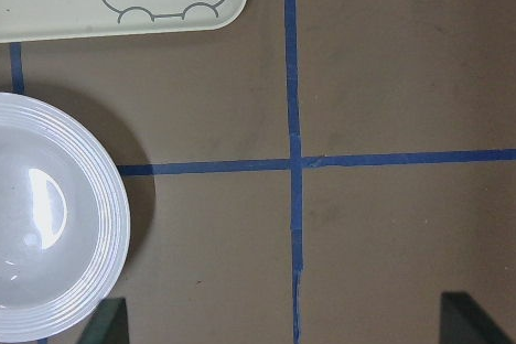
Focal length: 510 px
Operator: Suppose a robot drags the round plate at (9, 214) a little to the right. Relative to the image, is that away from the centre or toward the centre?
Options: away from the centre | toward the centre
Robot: toward the centre
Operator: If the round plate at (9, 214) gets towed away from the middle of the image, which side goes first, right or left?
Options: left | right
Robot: left
